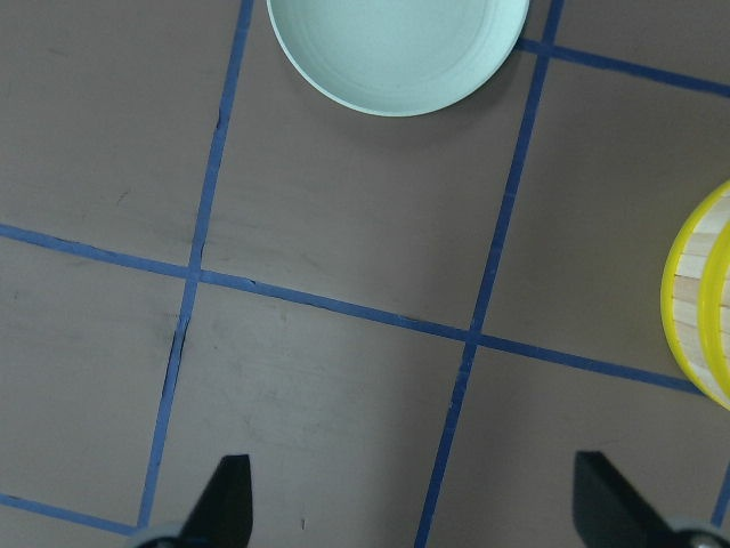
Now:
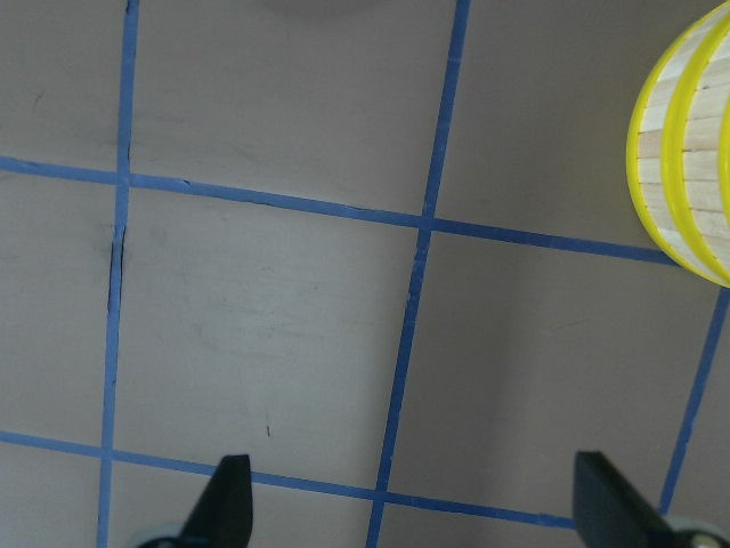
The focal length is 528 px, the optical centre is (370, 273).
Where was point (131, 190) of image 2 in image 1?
[199, 284]
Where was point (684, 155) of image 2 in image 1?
[721, 310]
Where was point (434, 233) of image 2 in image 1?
[479, 347]
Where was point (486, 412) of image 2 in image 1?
[516, 522]
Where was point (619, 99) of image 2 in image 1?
[657, 242]
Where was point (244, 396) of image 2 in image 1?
[283, 488]
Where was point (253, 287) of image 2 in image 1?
[304, 384]
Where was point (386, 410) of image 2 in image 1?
[419, 512]
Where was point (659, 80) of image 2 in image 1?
[696, 231]
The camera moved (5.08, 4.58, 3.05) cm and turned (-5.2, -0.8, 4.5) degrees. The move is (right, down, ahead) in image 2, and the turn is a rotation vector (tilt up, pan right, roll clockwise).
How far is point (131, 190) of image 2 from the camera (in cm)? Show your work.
In image 1: (199, 284)
Lens distortion: small
With the camera's turn undone = (199, 284) rotated by (5.2, 0.8, -4.5) degrees = (206, 249)
Disparity in x = 206 - 131 = 75 px
Pixels from centre = 206 - 370 = -164 px
Depth = (focal length * move right - pixels from centre * move ahead) / disparity = (528 * 5.08 - (-164) * 3.05) / 75 = (2682.24 - (-500.2)) / 75 = 3182.44 / 75 = 42.4 cm
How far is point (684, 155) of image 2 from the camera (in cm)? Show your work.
In image 1: (721, 310)
Lens distortion: small
With the camera's turn undone = (721, 310) rotated by (5.2, 0.8, -4.5) degrees = (732, 234)
Disparity in y = 234 - 155 = 79 px
Pixels from centre = 234 - 273 = -39 px
Depth = (focal length * move down - pixels from centre * move ahead) / disparity = (528 * 4.58 - (-39) * 3.05) / 79 = (2418.24 - (-118.95)) / 79 = 2537.19 / 79 = 32.1 cm
